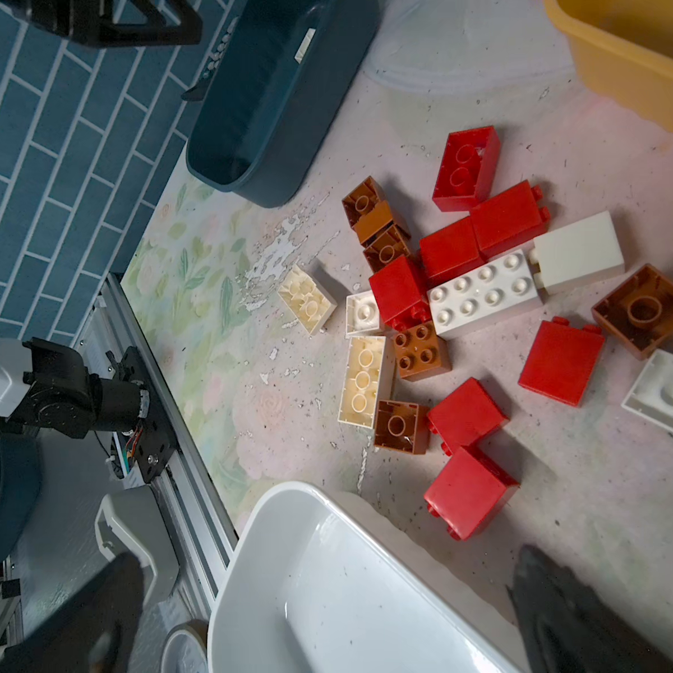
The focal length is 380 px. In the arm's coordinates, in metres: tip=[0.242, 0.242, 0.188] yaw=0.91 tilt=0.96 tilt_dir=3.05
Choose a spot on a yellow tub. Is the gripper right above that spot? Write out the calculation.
Yellow tub: pixel (661, 64)
Spot straight below the gripper: (484, 516)
Offset right in the picture ≈ 0.108 m
Offset up in the picture ≈ 0.182 m
Picture right, in the arm's axes = (cos(yaw), sin(yaw)) = (cos(0.91), sin(0.91)) = (0.614, 0.790)
Picture up, in the arm's axes = (-sin(yaw), cos(yaw)) = (-0.790, 0.614)
Move = offset right × picture right + offset up × picture up = 0.108 × (0.614, 0.790) + 0.182 × (-0.790, 0.614) = (-0.077, 0.197) m
Goal = tip + move = (0.242, 0.242) + (-0.077, 0.197) = (0.165, 0.439) m
Length of the move = √((-0.077)² + 0.197²) = 0.212 m
Lined up (within 0.02 m)? 0.212 ≥ 0.02, so no
